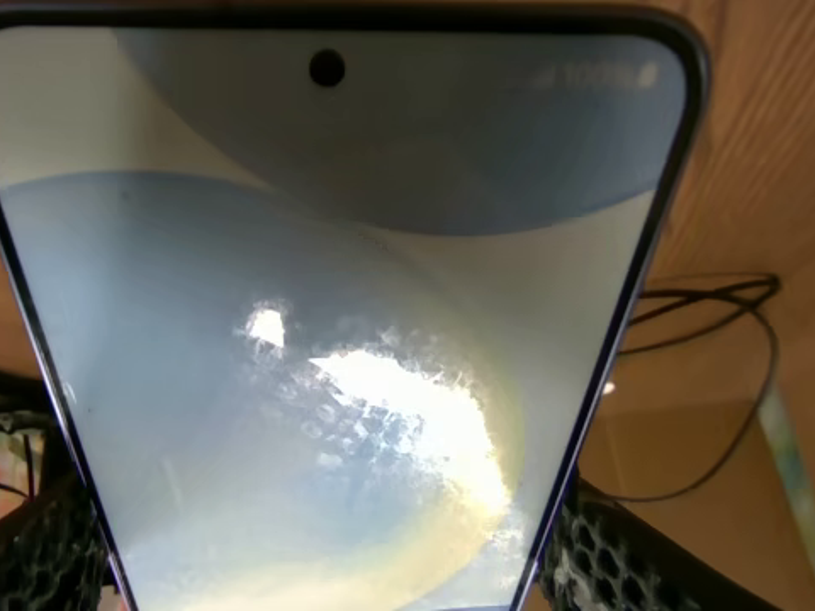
tool tip to the phone at (325, 201), in tool frame
Give it in centimeters. Roughly is fine. Don't use digits.
Answer: Left zero centimetres, then up six centimetres, then back one centimetre.
